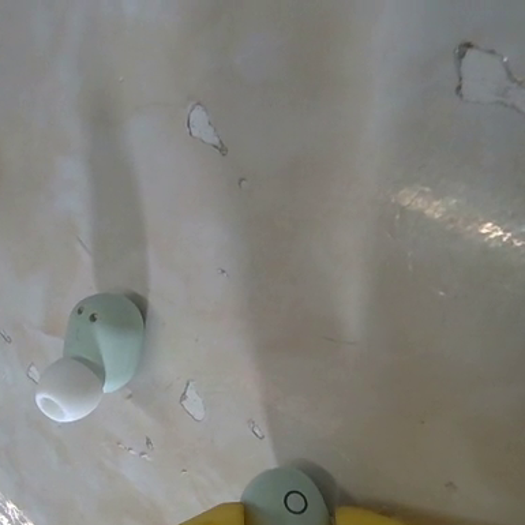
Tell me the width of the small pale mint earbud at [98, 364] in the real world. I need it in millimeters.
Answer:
Close to 15 millimeters.
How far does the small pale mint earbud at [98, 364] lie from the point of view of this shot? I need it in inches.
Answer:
About 4.2 inches from the camera.
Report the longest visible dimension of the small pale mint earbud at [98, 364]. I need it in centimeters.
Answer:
Around 2.8 centimeters, longest side.
